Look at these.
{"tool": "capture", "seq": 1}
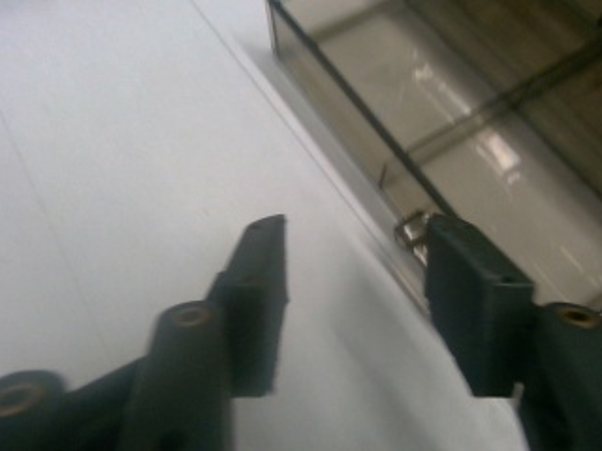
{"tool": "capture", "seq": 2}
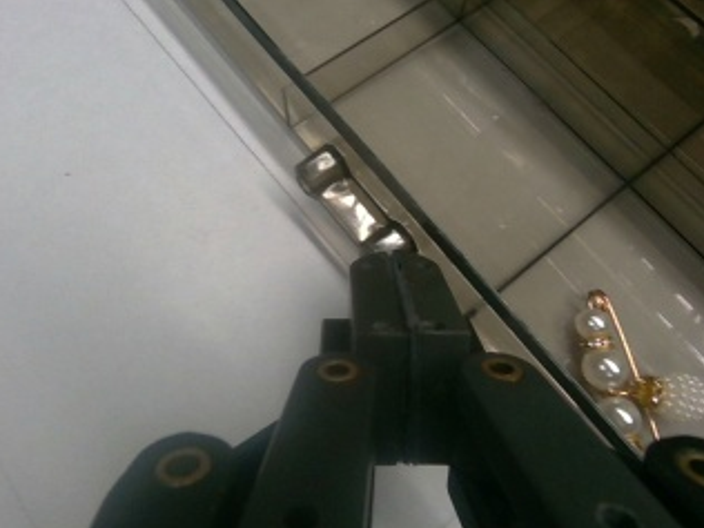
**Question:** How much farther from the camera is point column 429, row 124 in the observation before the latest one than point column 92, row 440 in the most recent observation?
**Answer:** 1.9 in

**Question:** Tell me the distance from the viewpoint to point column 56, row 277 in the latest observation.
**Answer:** 4.8 in

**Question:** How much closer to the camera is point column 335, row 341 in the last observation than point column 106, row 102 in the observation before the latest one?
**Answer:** 3.3 in

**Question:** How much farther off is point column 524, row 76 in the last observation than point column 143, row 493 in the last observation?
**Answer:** 3.9 in

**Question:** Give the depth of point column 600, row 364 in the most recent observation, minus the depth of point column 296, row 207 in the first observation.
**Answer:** -0.9 in

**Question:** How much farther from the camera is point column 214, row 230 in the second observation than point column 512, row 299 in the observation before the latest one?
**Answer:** 2.4 in

